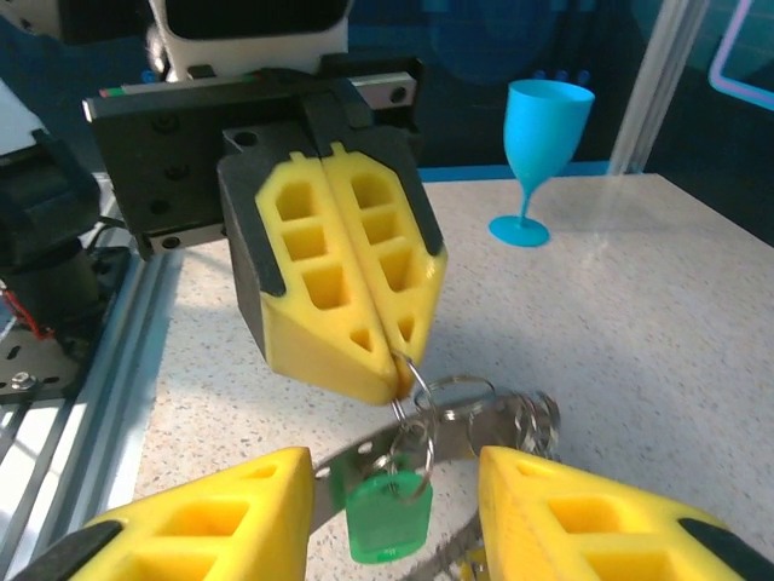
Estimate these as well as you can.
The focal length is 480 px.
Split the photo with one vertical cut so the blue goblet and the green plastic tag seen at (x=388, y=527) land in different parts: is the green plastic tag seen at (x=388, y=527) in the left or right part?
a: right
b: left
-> b
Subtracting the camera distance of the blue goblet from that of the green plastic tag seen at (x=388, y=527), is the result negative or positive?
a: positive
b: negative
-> b
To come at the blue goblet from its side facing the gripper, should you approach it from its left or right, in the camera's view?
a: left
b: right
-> a
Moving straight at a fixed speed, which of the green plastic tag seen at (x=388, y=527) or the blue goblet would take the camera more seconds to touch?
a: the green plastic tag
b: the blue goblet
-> b
